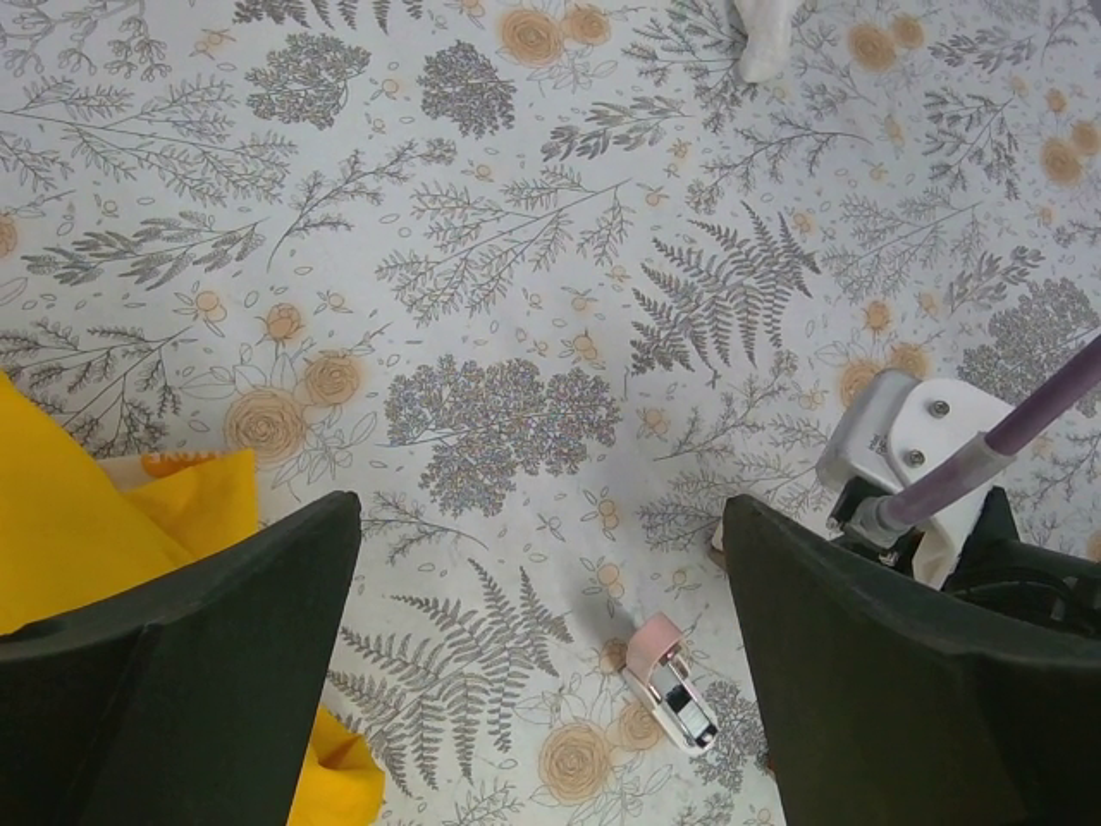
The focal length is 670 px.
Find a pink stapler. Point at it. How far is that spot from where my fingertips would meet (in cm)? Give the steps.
Where the fingertips would meet: pixel (537, 505), depth ≈ 14.9 cm
Pink stapler: pixel (690, 718), depth ≈ 35.1 cm
Forward = object depth − fingertip depth = 35.1 − 14.9 = 20.2 cm
Right of the fingertips ≈ 7.5 cm
Down from the fingertips ≈ 13.8 cm
Total distance = √(forward² + right² + down²) = √(20.2² + 7.5² + 13.8²) = 25.6 cm
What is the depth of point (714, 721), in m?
0.366
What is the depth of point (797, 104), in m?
0.464
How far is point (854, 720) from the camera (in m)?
0.086
